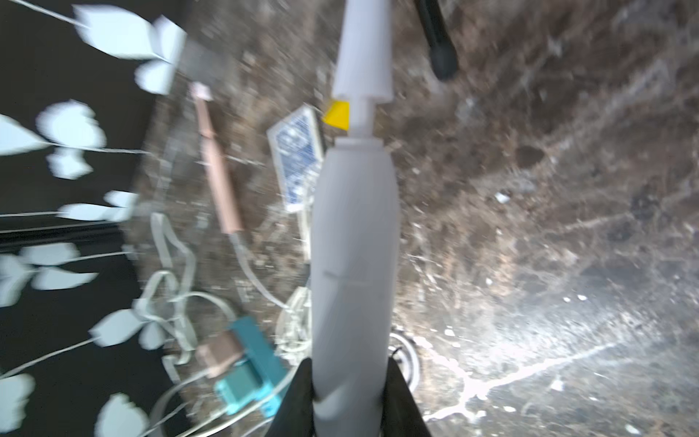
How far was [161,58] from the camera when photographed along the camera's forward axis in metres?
0.45

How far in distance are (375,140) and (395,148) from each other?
0.580ft

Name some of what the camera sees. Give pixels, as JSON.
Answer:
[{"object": "white toothbrush", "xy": [354, 246]}]

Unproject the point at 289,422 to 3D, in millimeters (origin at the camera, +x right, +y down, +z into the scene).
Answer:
(-14, 47, 62)

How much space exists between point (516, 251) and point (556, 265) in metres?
0.03

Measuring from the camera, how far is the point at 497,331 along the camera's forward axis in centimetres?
19.7

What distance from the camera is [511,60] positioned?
0.564ft

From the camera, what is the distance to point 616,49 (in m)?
0.14

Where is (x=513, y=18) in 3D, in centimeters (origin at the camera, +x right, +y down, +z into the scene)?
(11.6, -13.3, 16.9)

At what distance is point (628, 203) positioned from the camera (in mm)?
148

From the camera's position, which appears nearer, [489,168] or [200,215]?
[489,168]

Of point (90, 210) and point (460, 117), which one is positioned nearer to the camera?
point (460, 117)

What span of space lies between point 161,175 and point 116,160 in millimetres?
125

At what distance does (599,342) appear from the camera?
0.16m

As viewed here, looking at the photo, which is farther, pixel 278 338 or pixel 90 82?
pixel 90 82

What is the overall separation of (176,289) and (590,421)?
0.68 meters

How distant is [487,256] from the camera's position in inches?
7.68

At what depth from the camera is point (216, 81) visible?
1.240 feet
